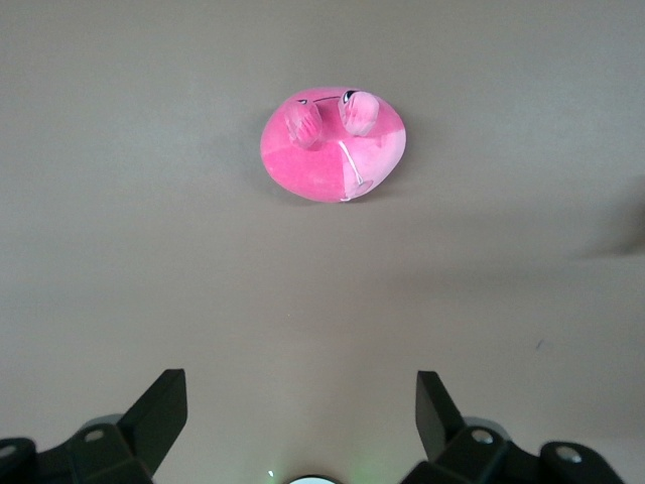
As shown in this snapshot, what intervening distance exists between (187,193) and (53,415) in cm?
47.8

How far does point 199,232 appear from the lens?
61.8cm

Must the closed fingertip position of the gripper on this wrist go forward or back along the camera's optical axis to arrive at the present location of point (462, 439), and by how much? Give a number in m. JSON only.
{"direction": "back", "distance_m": 0.059}

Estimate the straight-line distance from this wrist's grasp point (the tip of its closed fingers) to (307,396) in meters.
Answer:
0.536

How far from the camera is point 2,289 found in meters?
0.649

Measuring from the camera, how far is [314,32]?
55.7 cm

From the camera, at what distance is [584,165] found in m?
0.579

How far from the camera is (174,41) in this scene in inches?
22.27

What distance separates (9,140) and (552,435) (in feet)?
3.294

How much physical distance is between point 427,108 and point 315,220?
23.4 centimetres

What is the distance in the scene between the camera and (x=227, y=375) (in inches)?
26.08

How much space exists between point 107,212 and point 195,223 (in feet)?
0.467

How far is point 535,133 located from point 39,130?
29.59 inches

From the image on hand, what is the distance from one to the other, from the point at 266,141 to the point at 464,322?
41.4cm

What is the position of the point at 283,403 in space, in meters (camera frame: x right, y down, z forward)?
(-0.072, 0.270, 0.668)

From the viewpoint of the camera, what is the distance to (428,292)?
0.622 meters

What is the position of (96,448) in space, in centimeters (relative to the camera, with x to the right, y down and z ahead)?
(-5.9, 5.2, 10.0)

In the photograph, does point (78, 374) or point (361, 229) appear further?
point (78, 374)

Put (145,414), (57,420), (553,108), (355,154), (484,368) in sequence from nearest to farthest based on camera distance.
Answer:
(145,414)
(355,154)
(553,108)
(484,368)
(57,420)

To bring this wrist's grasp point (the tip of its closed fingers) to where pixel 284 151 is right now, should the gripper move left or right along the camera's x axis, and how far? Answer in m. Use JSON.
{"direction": "left", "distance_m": 0.040}

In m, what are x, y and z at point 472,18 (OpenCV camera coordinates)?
(0.207, -0.321, 0.547)

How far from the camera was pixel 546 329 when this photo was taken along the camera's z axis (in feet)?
2.052

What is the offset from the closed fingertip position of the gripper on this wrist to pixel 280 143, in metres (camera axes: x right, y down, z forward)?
(-0.045, -0.189, 0.319)

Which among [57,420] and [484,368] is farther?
[57,420]

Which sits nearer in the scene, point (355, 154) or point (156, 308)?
point (355, 154)

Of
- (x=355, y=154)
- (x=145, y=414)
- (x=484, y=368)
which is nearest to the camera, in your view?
(x=145, y=414)

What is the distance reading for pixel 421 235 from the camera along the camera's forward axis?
0.606m
